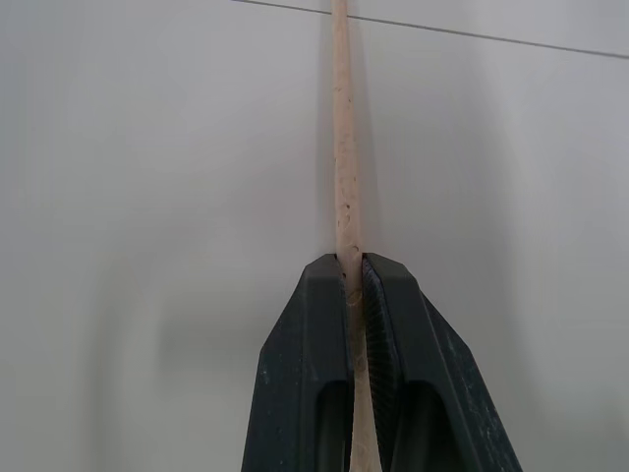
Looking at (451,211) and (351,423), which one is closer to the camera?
(351,423)

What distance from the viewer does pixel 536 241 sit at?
0.358 ft

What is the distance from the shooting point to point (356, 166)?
0.109 meters

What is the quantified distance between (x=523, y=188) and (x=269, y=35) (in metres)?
0.091

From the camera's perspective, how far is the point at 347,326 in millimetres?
68

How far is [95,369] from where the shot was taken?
95mm

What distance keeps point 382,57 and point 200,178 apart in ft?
0.227

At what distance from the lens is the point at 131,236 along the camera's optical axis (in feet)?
0.335

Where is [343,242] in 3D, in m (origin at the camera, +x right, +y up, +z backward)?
(0.007, -0.001, -0.098)

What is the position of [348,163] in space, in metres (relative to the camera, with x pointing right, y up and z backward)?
(0.009, 0.020, -0.107)

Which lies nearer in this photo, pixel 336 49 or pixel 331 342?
pixel 331 342

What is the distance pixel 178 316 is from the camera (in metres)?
0.098

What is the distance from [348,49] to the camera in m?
0.122

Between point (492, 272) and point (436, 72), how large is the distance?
0.215ft

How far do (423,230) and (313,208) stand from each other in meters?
0.030

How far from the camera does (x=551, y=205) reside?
0.113 meters

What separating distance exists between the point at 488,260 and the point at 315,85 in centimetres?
7.2

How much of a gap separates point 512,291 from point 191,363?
86mm

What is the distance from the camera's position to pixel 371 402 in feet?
0.273

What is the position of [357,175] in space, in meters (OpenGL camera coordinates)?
(0.012, 0.017, -0.108)
